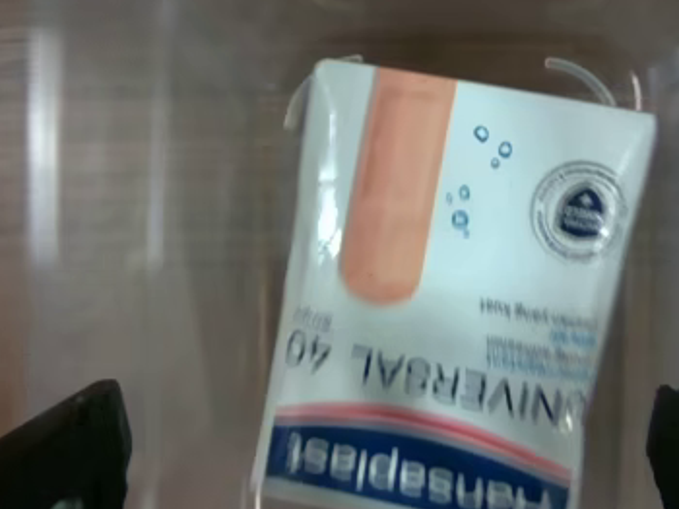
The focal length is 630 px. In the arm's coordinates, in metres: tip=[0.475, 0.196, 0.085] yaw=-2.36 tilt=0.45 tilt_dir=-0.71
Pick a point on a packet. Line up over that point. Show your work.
Packet: at (474, 181)
Going straight down, the gripper lands at: (414, 335)
Offset right in the image ≈ 0.015 m
Offset up in the image ≈ 0.036 m
Image right, in the arm's axes = (cos(yaw), sin(yaw)) = (cos(-2.36), sin(-2.36)) = (-0.710, -0.704)
Image up, in the arm's axes = (-sin(yaw), cos(yaw)) = (0.704, -0.710)
Move = offset right × image right + offset up × image up = 0.015 × (-0.710, -0.704) + 0.036 × (0.704, -0.710) = (0.015, -0.036) m
New position = tip + move = (0.475, 0.196) + (0.015, -0.036) = (0.490, 0.160) m
Distance to move = √(0.015² + (-0.036)²) = 0.039 m
Lined up to begin with (within 0.02 m)? 0.039 ≥ 0.02, so no
